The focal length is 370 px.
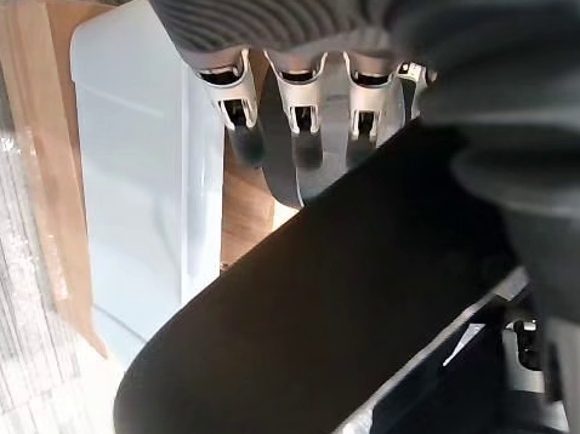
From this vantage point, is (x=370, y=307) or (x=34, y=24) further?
(x=34, y=24)

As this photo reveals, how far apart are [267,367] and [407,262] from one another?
4.4 centimetres

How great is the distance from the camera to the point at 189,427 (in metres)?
0.09

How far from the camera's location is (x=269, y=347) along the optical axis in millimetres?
94

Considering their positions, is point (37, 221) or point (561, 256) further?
point (37, 221)

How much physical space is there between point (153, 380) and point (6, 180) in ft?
2.23

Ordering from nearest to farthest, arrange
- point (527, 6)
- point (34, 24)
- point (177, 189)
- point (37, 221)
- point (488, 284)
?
point (527, 6), point (488, 284), point (177, 189), point (34, 24), point (37, 221)

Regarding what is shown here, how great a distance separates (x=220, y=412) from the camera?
90 millimetres

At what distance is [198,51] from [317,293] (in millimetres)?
67

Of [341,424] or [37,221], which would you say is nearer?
[341,424]

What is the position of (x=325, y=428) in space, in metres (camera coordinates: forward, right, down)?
(0.085, 0.009, 0.050)

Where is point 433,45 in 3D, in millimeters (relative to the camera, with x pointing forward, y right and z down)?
(60, 24, -28)

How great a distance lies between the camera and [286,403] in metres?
0.09

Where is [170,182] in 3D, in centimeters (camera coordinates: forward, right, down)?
(32.3, -9.9, -2.8)

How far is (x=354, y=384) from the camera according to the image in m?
0.09

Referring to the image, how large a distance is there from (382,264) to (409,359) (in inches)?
0.94

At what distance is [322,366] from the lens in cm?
9.0

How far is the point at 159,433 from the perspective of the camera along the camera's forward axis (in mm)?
93

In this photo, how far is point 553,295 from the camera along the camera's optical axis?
60 mm

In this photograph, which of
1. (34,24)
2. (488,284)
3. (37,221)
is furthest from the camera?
(37,221)

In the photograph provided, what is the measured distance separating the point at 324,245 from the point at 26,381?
900 mm

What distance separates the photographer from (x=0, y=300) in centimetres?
68.4
